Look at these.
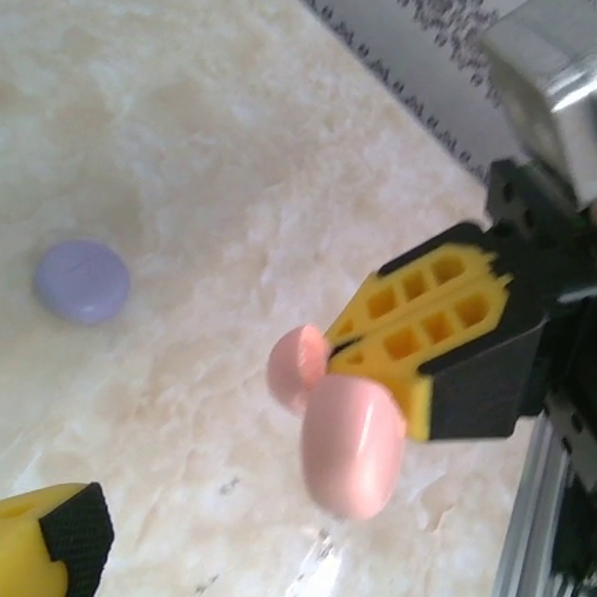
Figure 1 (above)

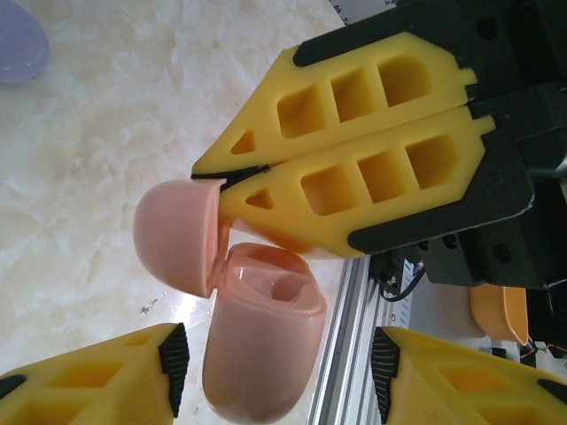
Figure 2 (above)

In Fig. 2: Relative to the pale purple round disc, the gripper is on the right.
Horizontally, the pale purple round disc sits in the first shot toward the left.
